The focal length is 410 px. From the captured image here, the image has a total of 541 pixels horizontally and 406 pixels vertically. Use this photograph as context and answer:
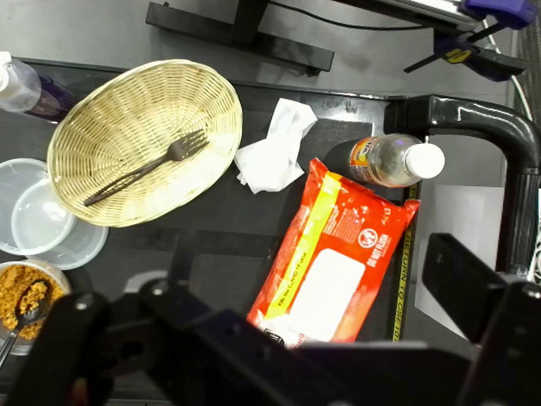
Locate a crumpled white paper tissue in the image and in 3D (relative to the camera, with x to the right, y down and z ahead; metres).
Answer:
[277, 149], at (0.008, -0.068, 0.527)

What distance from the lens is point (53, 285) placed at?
0.493 m

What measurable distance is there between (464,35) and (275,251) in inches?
15.83

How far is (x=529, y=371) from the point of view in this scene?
8.3cm

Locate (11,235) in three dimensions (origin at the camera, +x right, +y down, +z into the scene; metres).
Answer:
(-0.324, 0.041, 0.494)

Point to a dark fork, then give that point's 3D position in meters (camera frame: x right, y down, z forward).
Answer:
(158, 164), at (-0.138, -0.047, 0.499)

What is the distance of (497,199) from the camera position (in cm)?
56.5

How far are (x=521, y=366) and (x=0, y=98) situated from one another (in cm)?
39.2

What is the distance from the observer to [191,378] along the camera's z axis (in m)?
0.095

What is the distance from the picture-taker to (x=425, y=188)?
0.625 metres

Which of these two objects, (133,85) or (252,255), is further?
(252,255)

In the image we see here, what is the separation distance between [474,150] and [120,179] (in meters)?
0.489

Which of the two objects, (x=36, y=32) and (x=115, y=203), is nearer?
(x=115, y=203)

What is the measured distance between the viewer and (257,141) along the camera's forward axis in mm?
540

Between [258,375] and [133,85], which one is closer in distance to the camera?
[258,375]

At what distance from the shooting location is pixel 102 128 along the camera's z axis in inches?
19.28

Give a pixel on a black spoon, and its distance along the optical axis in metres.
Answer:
[10, 341], 0.470 metres

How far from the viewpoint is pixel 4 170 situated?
0.477 m

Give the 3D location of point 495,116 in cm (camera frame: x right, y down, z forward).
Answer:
(25.2, -9.8, 48.8)

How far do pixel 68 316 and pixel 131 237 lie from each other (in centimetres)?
45.0
